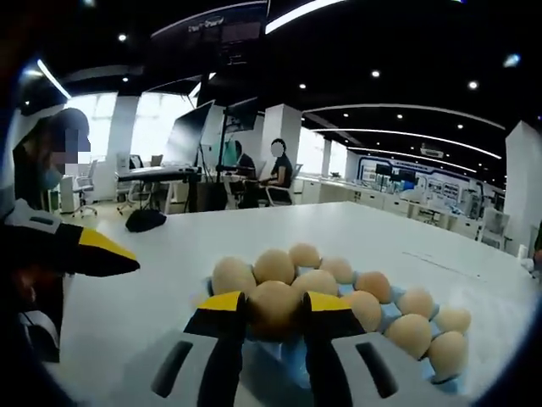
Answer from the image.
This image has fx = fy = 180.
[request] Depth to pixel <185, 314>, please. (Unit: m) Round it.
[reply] The depth is 0.14 m.
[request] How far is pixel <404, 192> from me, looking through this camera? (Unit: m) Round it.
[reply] Depth: 2.25 m.
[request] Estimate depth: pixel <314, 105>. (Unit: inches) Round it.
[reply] About 162 in.
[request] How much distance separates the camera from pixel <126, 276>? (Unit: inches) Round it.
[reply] Maybe 6 in.
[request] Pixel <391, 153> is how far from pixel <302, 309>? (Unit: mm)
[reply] They're about 6855 mm apart.
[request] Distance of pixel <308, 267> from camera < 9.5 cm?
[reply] No
